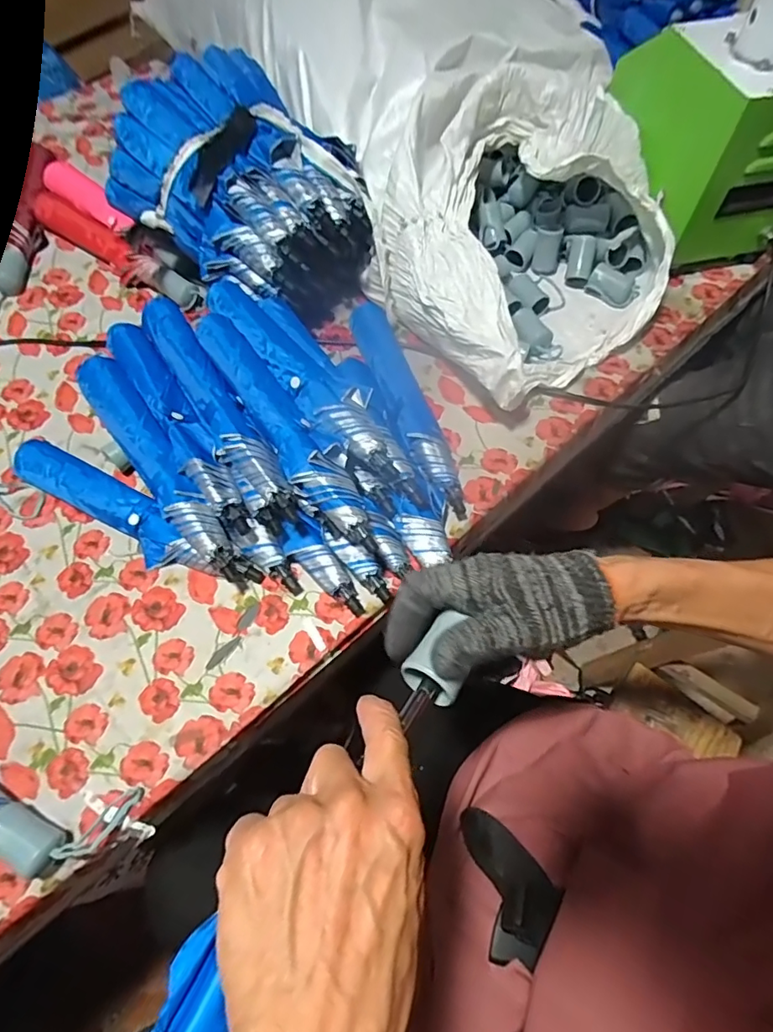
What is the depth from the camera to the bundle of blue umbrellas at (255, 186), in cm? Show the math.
Edge pixels: (122, 90), (362, 288)
Physical size parallel to the image plane ≈ 42.6 cm
Size in pixels = √((362 − 122)² + (288 − 90)²) = 311 px
Focal length ≈ 520 px
Distance from the camera = focal length × physical size / size in pixels = 520 × 42.6 / 311 = 71.2 cm
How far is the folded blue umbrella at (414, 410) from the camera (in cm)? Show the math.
Edge pixels: (358, 304), (462, 519)
Physical size parallel to the image plane ≈ 30.5 cm
Size in pixels = √((462 − 358)² + (519 − 304)²) = 239 px
Distance from the camera = focal length × physical size / size in pixels = 520 × 30.5 / 239 = 66.4 cm
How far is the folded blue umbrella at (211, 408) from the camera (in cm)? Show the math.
Edge pixels: (150, 302), (292, 518)
Physical size parallel to the image plane ≈ 28.9 cm
Size in pixels = √((292 − 150)² + (518 − 302)²) = 258 px
Distance from the camera = focal length × physical size / size in pixels = 520 × 28.9 / 258 = 58.2 cm
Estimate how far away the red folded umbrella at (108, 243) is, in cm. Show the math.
Edge pixels: (34, 203), (198, 307)
Physical size parallel to the image plane ≈ 30.4 cm
Size in pixels = √((198 − 34)² + (307 − 203)²) = 194 px
Distance from the camera = focal length × physical size / size in pixels = 520 × 30.4 / 194 = 81.5 cm
